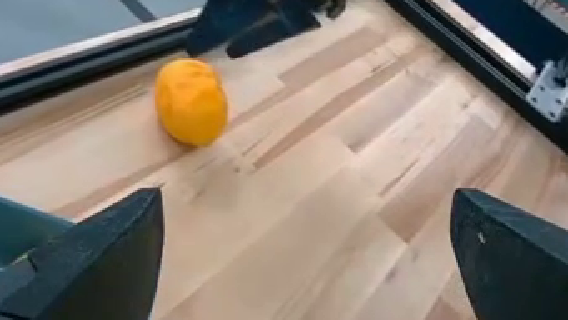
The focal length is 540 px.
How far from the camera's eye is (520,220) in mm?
90

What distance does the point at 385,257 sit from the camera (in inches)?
18.30

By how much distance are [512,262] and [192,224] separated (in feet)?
1.078

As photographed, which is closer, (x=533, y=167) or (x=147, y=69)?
(x=147, y=69)

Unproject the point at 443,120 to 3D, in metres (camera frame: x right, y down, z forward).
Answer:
(0.192, -0.048, 0.654)

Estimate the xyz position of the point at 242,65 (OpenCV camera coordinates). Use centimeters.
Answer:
(-4.2, -9.6, 54.1)

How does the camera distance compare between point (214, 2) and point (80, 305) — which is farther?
point (214, 2)

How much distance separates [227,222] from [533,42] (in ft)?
4.705

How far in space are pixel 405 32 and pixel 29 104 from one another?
21.05 inches

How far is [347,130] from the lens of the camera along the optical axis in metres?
0.552

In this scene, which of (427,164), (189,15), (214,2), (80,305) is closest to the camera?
(80,305)

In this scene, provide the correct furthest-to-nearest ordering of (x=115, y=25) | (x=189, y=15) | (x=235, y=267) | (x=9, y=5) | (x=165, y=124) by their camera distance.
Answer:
(x=115, y=25) → (x=9, y=5) → (x=189, y=15) → (x=165, y=124) → (x=235, y=267)

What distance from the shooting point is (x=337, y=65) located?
623mm

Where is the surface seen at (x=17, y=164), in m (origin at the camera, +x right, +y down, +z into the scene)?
(-0.180, 0.003, 0.358)

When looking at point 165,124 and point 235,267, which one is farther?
point 165,124

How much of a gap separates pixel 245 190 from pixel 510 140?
1.351 ft

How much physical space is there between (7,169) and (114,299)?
31.9cm

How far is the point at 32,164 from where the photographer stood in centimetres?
36.3

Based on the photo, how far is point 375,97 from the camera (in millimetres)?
619

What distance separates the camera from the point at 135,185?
15.45 inches

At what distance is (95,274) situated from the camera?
0.071 m

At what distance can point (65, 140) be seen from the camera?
1.272ft

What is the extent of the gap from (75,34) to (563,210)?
1.549m
